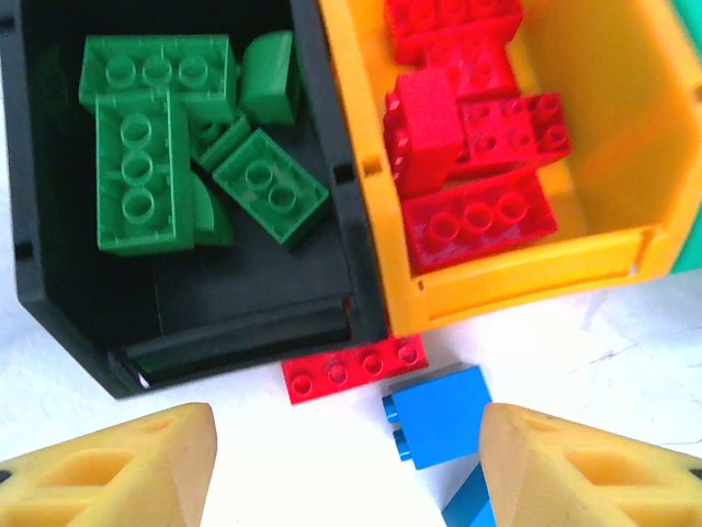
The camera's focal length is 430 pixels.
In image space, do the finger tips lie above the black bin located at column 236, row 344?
No.
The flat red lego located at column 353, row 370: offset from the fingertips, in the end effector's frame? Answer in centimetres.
In the end effector's own frame, reaching the flat red lego located at column 353, row 370 takes a move of 0.3cm right, 5.3cm down and 8.3cm forward.
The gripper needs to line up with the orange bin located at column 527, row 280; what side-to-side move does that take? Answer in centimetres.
The off-center distance of the orange bin located at column 527, row 280 from the gripper centerline is 7.2cm right.
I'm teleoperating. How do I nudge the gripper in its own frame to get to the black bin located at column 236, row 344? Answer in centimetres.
Using the gripper's own axes, the move from the fingertips to the black bin located at column 236, row 344 is 4.4cm left, 3.3cm down and 7.4cm forward.
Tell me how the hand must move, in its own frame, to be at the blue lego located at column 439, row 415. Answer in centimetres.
In the end effector's own frame, reaching the blue lego located at column 439, row 415 takes a move of 3.8cm right, 5.8cm down and 6.1cm forward.
